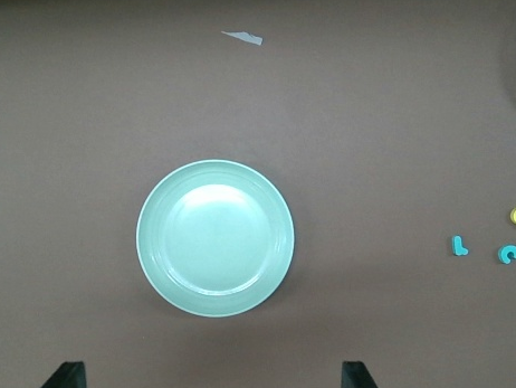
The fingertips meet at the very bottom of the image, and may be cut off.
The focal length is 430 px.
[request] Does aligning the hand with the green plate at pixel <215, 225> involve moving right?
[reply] no
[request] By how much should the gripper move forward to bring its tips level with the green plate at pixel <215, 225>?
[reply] The along-axis distance from the fingertips to the green plate at pixel <215, 225> works out to 0.401 metres.
